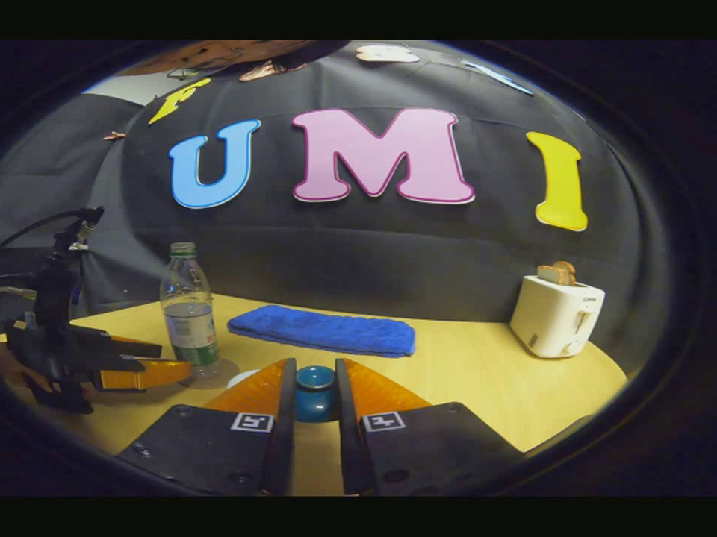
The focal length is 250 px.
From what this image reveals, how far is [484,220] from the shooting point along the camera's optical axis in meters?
0.453

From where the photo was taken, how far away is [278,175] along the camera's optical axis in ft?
1.715

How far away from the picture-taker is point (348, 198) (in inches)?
19.81

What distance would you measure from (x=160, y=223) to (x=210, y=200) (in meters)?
0.276

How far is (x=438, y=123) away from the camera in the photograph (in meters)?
0.438

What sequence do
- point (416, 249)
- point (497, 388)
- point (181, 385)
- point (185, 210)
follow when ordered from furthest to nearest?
1. point (185, 210)
2. point (416, 249)
3. point (497, 388)
4. point (181, 385)

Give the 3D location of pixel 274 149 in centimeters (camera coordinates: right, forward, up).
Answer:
(-20.2, 51.6, 35.5)

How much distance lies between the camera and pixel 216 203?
548 millimetres

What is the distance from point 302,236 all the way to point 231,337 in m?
0.306

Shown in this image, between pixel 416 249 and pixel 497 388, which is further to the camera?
pixel 416 249

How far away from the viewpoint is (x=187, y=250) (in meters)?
0.213

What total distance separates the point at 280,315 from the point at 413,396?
45.4 cm

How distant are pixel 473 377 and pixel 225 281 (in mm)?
679

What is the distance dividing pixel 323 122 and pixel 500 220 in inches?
19.28

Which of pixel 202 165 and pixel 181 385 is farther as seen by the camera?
pixel 202 165

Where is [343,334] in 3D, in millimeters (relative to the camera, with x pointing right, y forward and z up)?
(-26, 432, -141)

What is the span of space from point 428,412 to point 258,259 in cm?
59.7

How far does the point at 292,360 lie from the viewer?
0.132 metres

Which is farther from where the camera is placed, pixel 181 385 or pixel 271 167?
pixel 271 167

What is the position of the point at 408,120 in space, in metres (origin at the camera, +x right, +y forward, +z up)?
(0.138, 0.451, 0.392)

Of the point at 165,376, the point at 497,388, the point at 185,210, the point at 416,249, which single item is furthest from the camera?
the point at 185,210

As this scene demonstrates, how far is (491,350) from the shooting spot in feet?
1.210

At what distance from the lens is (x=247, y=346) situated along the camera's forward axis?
1.212 ft
